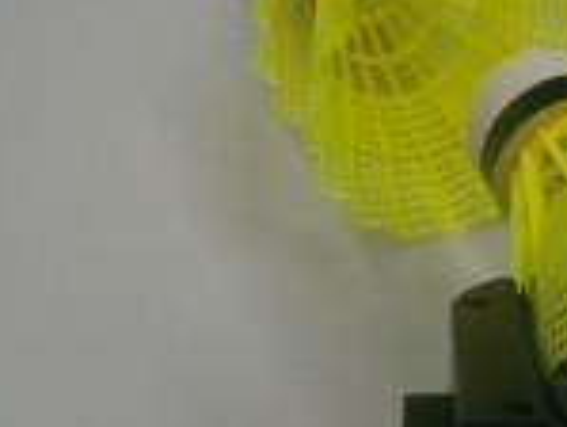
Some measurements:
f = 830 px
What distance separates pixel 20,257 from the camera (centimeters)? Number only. 17.0
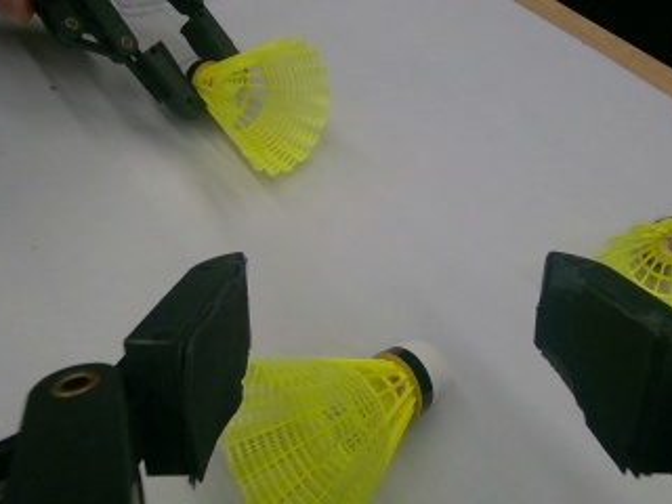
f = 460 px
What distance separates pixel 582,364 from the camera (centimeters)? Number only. 8.2
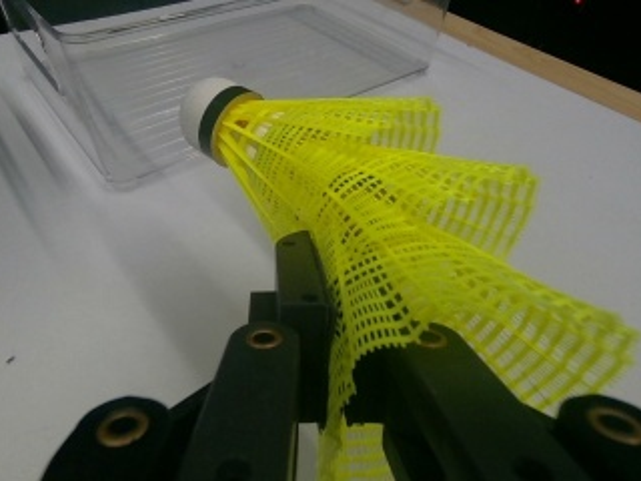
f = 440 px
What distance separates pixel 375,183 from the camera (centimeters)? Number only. 9.6
